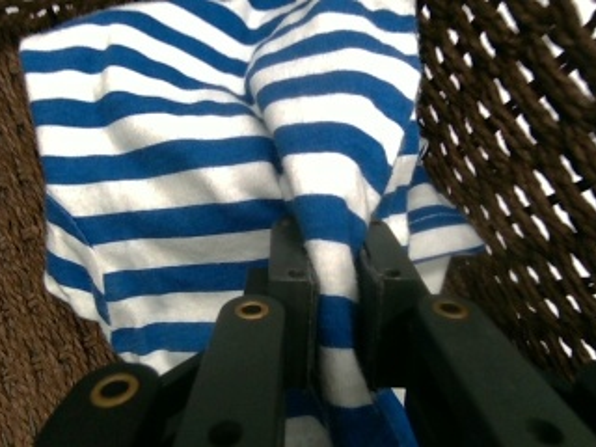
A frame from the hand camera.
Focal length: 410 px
Estimate, in the real 3D scene, the distance from the blue-and-white striped cloth at (196, 159) to the spot at pixel (194, 313).
Answer:
Approx. 4.2 cm.
Depth reading at the blue-and-white striped cloth at (196, 159)?
Answer:
Approx. 10.6 cm.
distance from camera to the spot at pixel (425, 86)?
Answer:
Approx. 15.3 cm.
Estimate the true distance between the spot at pixel (352, 138) and the spot at pixel (425, 86).
Answer:
Approx. 7.7 cm.
quick q: the spot at pixel (166, 34) under 26 cm from the cam? Write 1 for yes and 0 for no.
Answer:
1
